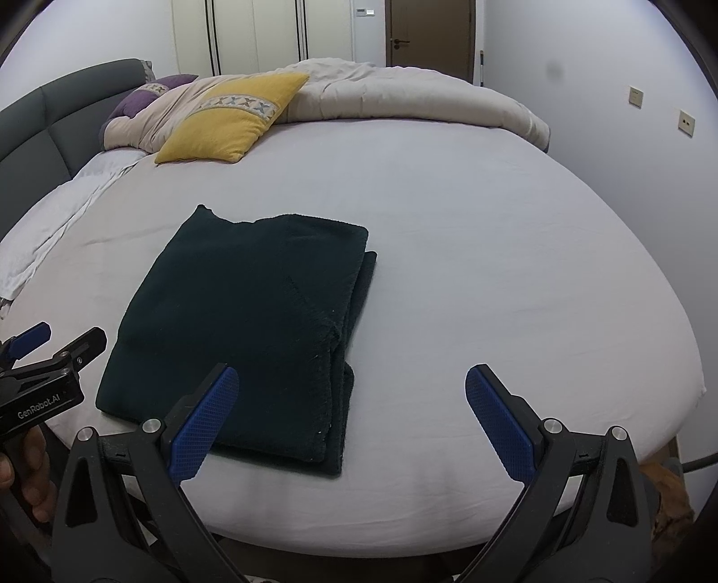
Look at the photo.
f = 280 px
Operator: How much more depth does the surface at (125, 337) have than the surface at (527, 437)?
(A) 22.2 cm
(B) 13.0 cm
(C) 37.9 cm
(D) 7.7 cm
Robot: (B) 13.0 cm
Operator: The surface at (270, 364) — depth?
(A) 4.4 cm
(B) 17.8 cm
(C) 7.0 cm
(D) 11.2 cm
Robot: (B) 17.8 cm
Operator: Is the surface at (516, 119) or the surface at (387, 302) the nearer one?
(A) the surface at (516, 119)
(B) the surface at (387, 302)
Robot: (B) the surface at (387, 302)
